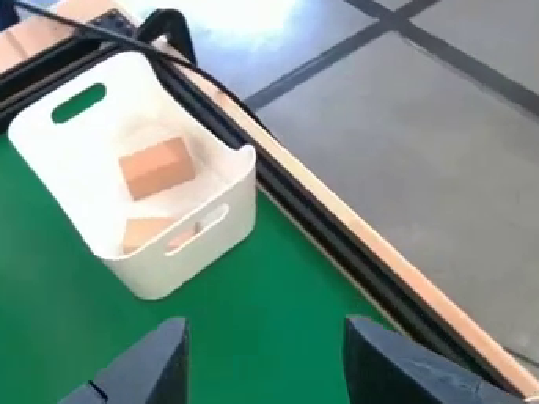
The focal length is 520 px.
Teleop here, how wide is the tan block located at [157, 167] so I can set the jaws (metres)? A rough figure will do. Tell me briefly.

The width across the tan block located at [157, 167] works out to 0.04m.

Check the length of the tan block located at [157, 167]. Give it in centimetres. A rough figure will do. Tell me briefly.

Along its longest axis, the tan block located at [157, 167] measures 6cm.

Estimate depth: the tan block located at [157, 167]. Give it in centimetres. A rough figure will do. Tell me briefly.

The estimated depth of the tan block located at [157, 167] from the camera is 44cm.

